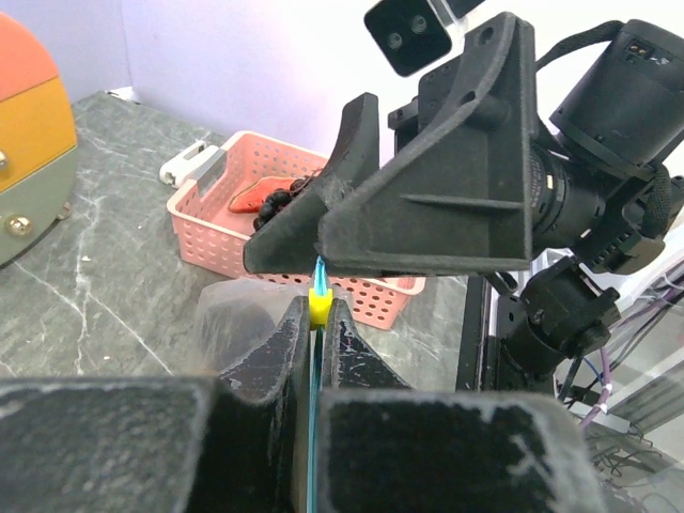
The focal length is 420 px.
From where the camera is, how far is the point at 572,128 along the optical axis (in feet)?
0.720

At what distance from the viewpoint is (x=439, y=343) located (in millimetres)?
507

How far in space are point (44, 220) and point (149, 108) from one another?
0.357 meters

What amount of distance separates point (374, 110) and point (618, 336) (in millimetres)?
751

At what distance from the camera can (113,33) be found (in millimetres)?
706

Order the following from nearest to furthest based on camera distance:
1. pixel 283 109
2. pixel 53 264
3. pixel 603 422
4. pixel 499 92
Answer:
pixel 499 92 < pixel 53 264 < pixel 283 109 < pixel 603 422

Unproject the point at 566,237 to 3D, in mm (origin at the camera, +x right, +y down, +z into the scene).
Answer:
(133, -13, 244)

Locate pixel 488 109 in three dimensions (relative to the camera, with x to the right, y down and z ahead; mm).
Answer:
(56, -56, 157)

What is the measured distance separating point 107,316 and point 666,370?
1.041 metres

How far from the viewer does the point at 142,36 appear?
71.6 cm

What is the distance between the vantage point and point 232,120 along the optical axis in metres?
0.764

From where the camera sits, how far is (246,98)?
2.387 feet

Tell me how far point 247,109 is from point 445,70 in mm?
610

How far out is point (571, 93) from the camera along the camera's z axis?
8.91 inches

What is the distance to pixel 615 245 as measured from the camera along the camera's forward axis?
0.855 feet

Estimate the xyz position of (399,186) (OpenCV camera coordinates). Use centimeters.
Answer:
(1.9, -2.4, 13.9)

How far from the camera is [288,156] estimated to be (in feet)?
1.991

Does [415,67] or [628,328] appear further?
[628,328]

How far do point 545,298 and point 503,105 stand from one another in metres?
0.314

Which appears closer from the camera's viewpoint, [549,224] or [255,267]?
[255,267]

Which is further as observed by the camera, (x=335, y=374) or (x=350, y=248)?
(x=350, y=248)

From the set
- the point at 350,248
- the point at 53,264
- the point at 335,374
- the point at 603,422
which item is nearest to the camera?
the point at 335,374

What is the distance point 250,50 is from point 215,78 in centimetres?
9.2
